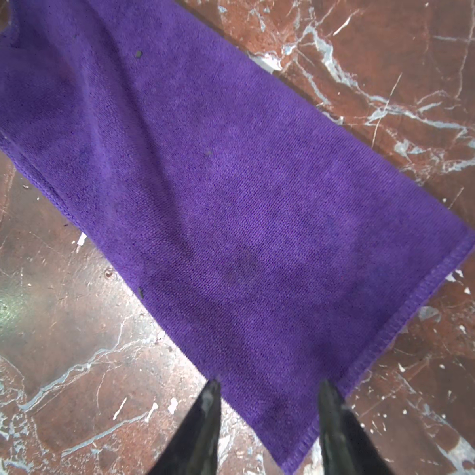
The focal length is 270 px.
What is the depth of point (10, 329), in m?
0.184
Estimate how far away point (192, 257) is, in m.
0.154
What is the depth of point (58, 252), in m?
0.182
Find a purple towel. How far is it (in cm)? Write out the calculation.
Pixel: (277, 244)
Edges: (120, 273), (275, 78)
Span in the image = √((275 − 120)² + (273 − 78)²) = 249 px
Actual span ≈ 14.0 cm
Depth = focal length × actual span / span in the image = 270 × 14.0 / 249 = 15.2 cm
